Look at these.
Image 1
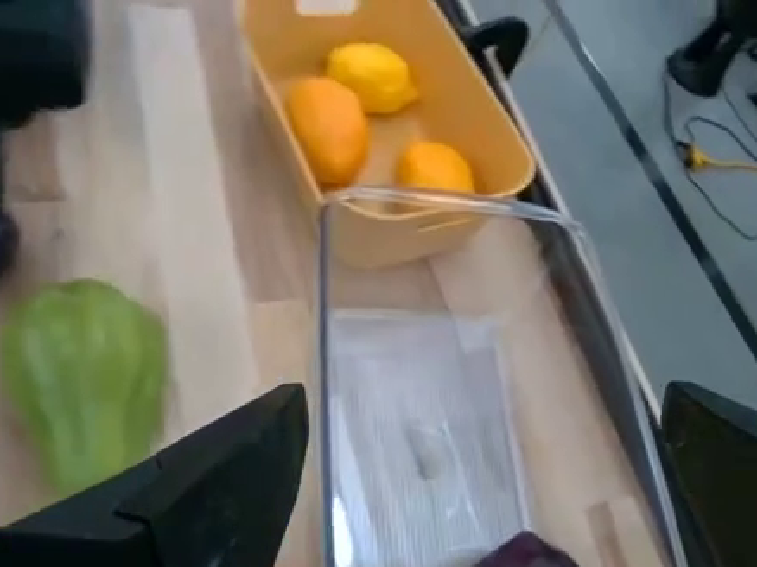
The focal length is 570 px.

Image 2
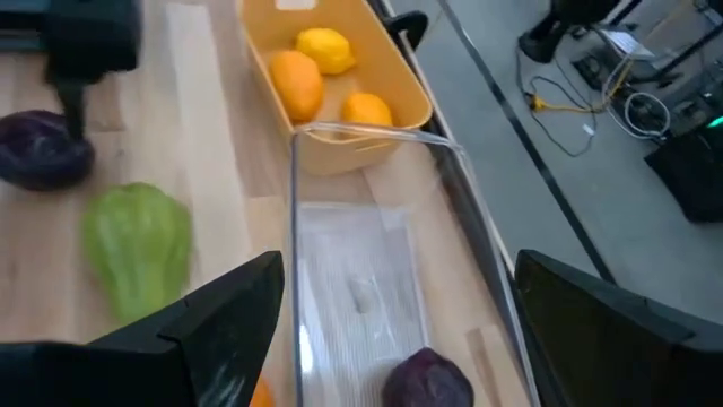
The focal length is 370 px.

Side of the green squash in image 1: left.
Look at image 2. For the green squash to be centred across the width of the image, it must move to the right.
